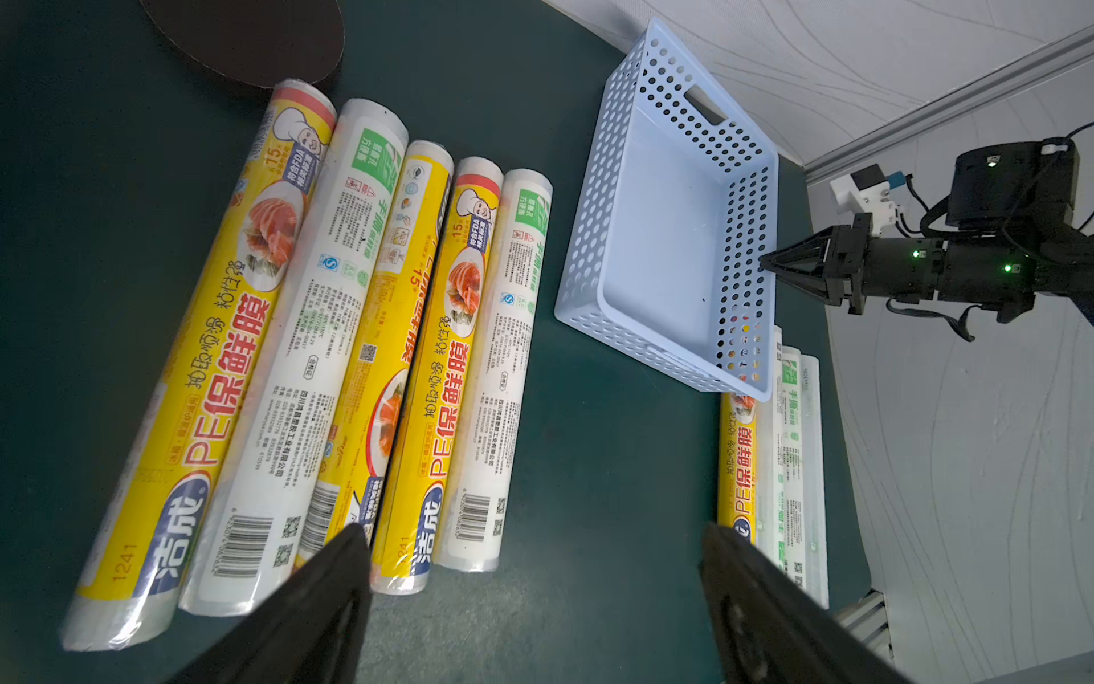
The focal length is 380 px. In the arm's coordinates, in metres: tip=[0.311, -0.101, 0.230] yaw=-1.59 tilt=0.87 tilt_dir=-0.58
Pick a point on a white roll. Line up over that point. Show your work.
White roll: pixel (248, 540)
Where the gripper would land: (387, 474)
Error right in the picture: about -0.070 m
Error up in the picture: about -0.023 m
Picture right, in the arm's axes = (cos(yaw), sin(yaw)) = (cos(-1.59), sin(-1.59)) = (-0.019, -1.000)
Picture up, in the arm's axes = (-sin(yaw), cos(yaw)) = (1.000, -0.019)
Move = error right * picture right + error up * picture up = -0.070 * (-0.019, -1.000) + (-0.023) * (1.000, -0.019) = (-0.022, 0.070) m
New position = tip + move = (0.311, -0.101) + (-0.022, 0.070) = (0.289, -0.031) m
Length of the move = sqrt((-0.022)^2 + 0.070^2) = 0.073 m
Lined up already (within 0.02 m)? 0.073 >= 0.02, so no
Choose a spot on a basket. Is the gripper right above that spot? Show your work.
Basket: pixel (666, 288)
Where the gripper would land: (387, 474)
Error right in the picture: about 0.310 m
Error up in the picture: about 0.184 m
Picture right, in the arm's axes = (cos(yaw), sin(yaw)) = (cos(-1.59), sin(-1.59)) = (-0.019, -1.000)
Picture up, in the arm's axes = (-sin(yaw), cos(yaw)) = (1.000, -0.019)
Move = error right * picture right + error up * picture up = 0.310 * (-0.019, -1.000) + 0.184 * (1.000, -0.019) = (0.178, -0.313) m
New position = tip + move = (0.311, -0.101) + (0.178, -0.313) = (0.489, -0.414) m
Length of the move = sqrt(0.178^2 + (-0.313)^2) = 0.360 m
Lined up (within 0.02 m)? 0.360 >= 0.02, so no
